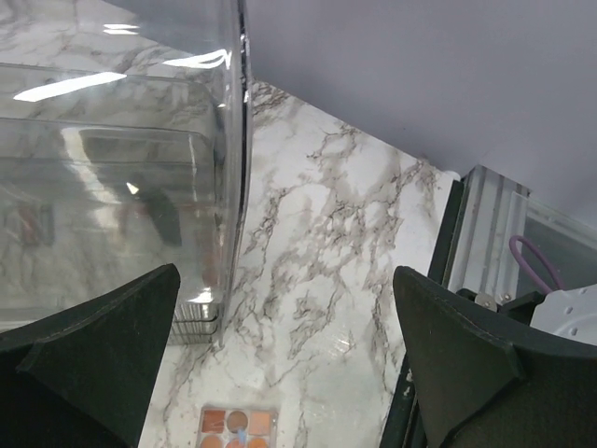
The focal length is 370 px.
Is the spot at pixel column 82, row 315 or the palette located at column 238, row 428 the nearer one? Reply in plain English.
It's the spot at pixel column 82, row 315.
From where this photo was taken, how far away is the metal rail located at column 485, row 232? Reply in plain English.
That's 502 millimetres.
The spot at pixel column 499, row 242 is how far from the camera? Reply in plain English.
499 millimetres from the camera.
